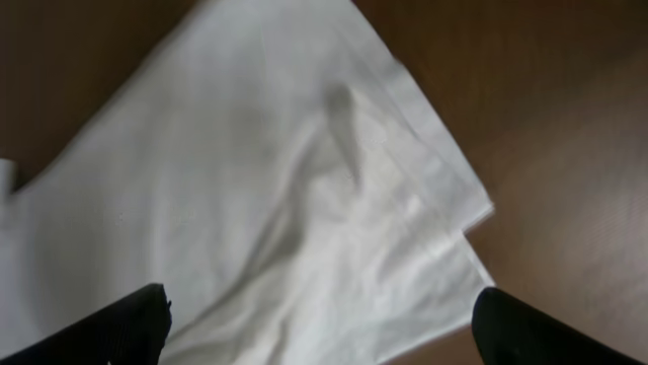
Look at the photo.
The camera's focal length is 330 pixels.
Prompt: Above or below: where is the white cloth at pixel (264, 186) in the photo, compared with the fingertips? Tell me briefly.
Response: In the photo, the white cloth at pixel (264, 186) is above the fingertips.

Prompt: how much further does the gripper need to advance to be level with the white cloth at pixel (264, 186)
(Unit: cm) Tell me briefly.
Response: 17 cm.

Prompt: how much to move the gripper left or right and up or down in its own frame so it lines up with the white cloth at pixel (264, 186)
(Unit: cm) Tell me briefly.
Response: Go 5 cm left and 4 cm down.

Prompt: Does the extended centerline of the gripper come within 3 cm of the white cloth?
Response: No.

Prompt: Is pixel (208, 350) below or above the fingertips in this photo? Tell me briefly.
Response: In the photo, pixel (208, 350) is below the fingertips.

